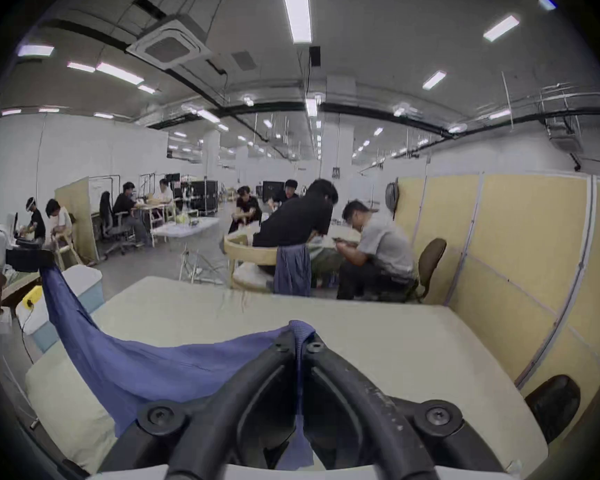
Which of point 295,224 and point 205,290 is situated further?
point 295,224

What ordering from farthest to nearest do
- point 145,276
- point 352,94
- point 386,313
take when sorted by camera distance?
point 352,94 → point 145,276 → point 386,313

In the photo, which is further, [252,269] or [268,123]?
[268,123]

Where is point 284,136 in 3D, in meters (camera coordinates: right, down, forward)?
(-0.627, -4.202, 7.294)

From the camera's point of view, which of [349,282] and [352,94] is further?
[352,94]

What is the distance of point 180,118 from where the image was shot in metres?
5.45

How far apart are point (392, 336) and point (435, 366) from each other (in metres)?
0.24

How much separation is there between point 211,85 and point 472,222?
840.7cm

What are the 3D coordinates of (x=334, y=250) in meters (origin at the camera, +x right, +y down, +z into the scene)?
(0.347, 0.106, 1.966)

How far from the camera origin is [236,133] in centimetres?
725.9

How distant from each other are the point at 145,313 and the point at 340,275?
1329mm

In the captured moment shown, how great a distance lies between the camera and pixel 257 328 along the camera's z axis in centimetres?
77.5

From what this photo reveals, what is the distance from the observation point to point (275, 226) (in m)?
1.24

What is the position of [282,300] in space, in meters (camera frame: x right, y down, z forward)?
(-0.090, 0.320, 1.001)

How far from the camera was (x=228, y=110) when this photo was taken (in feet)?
17.40

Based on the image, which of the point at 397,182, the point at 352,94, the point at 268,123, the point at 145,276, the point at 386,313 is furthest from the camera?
the point at 268,123

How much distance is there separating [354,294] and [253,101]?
271.82 inches

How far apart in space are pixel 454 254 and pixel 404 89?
23.327 feet

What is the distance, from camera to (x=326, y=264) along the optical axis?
200.2cm

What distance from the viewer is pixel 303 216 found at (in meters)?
1.26

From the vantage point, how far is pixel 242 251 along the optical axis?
1118 millimetres

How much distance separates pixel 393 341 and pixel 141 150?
6802 mm

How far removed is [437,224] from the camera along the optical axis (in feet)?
5.53
